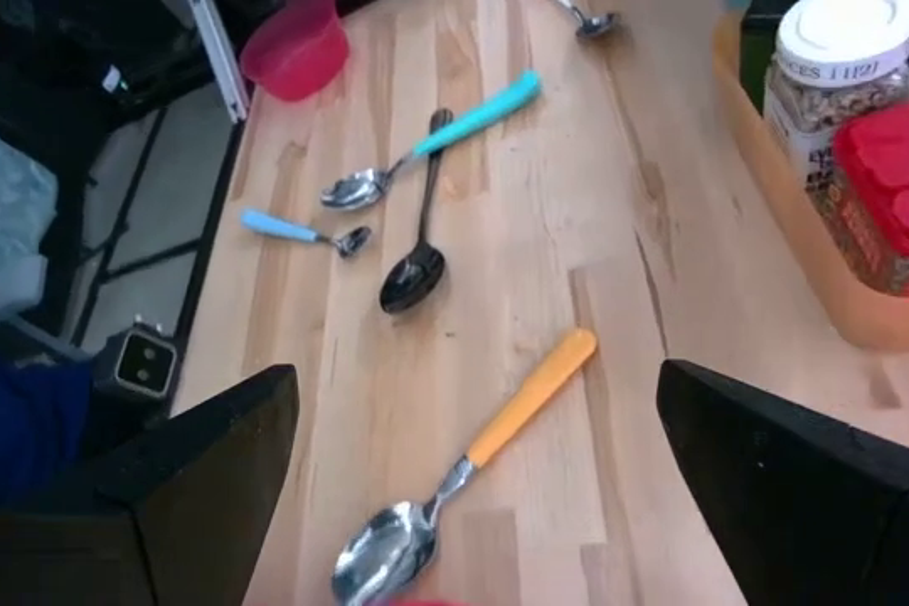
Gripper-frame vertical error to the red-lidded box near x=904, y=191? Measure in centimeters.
It's 2.4 cm up.
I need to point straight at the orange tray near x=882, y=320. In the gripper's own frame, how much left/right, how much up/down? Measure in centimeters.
Move the gripper 16.9 cm right and 3.0 cm down.
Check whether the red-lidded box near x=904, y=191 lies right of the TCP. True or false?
true
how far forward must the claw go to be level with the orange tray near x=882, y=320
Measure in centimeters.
Still 10.7 cm.
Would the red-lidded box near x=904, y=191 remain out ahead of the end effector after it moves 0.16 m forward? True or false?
false
